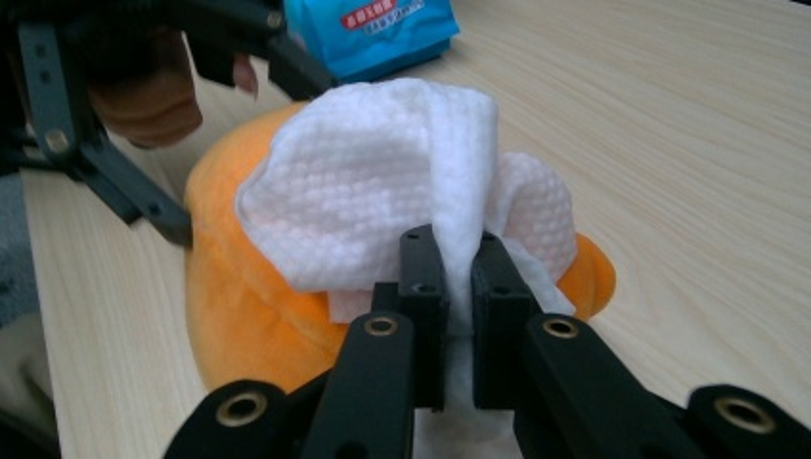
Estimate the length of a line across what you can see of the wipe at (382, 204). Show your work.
Physical size ≈ 9.2 cm
Edge pixels: (236, 200), (570, 211)
Size in pixels = sqrt((570 - 236)^2 + (211 - 200)^2) = 334 px
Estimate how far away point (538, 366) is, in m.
0.063
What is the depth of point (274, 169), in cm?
9.6
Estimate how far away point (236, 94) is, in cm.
33.5
